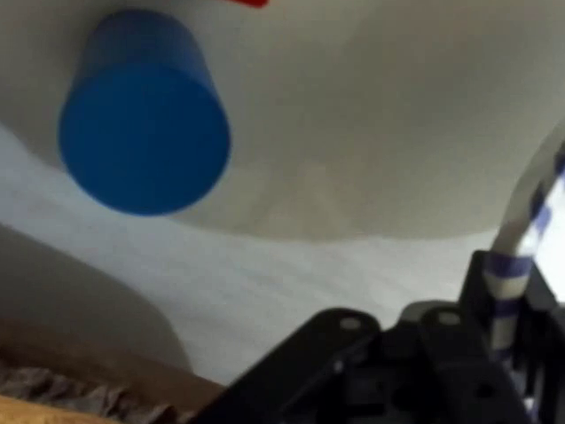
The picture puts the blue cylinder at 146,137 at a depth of 12 centimeters.
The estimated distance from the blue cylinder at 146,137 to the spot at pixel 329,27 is 8 centimeters.
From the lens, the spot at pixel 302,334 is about 12 centimeters away.
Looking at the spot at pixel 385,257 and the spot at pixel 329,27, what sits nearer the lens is the spot at pixel 329,27.
